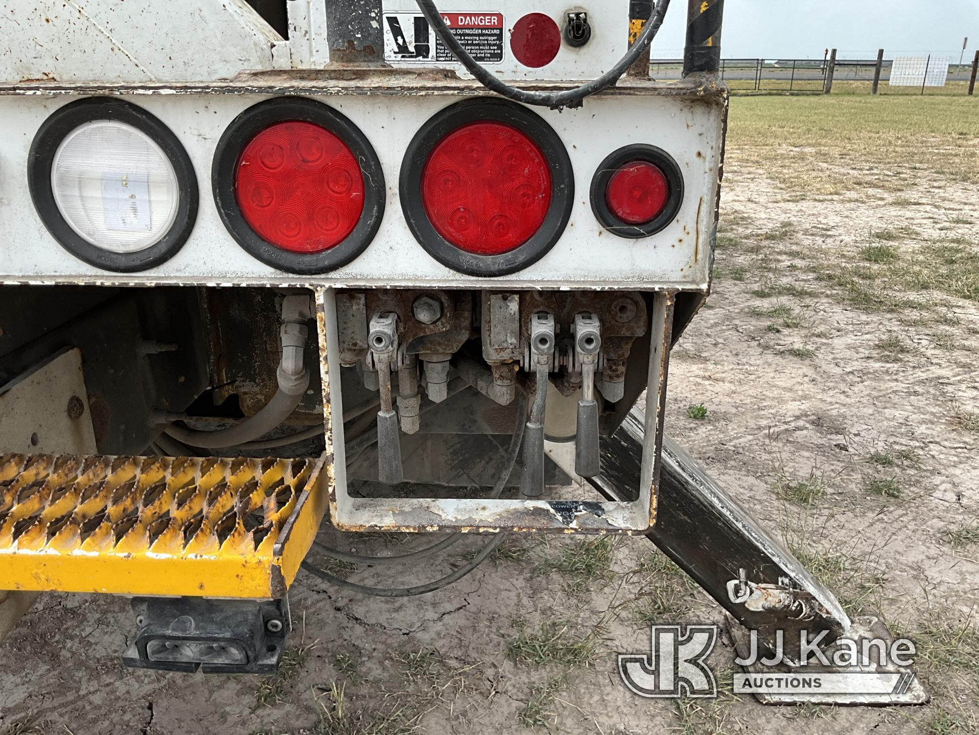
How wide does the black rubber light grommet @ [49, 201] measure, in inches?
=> 5.4
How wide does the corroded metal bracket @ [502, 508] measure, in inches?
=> 10.4
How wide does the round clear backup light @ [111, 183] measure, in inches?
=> 5.4
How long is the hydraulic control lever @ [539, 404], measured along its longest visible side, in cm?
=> 15.2
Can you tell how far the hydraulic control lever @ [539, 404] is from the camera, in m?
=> 0.923
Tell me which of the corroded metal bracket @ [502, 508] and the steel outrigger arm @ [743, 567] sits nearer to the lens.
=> corroded metal bracket
